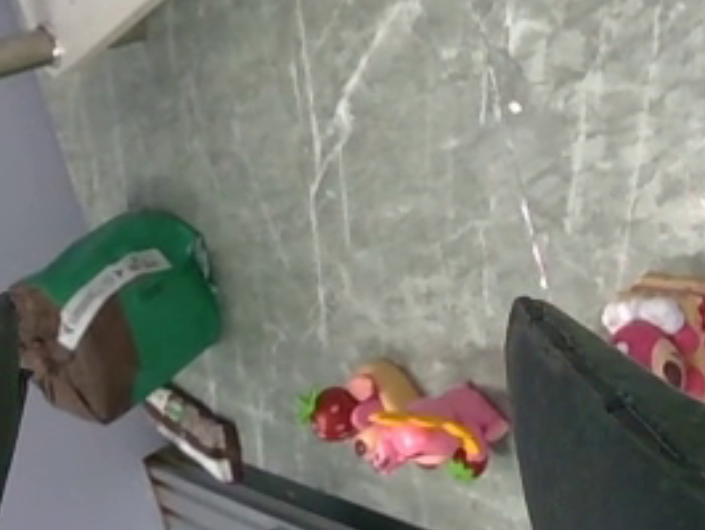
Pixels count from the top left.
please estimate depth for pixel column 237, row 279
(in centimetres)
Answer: 71.7 cm
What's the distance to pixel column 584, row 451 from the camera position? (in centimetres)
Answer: 10.8 cm
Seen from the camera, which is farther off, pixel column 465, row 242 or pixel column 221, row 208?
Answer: Pixel column 221, row 208
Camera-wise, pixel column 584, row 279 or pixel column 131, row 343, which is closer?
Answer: Pixel column 584, row 279
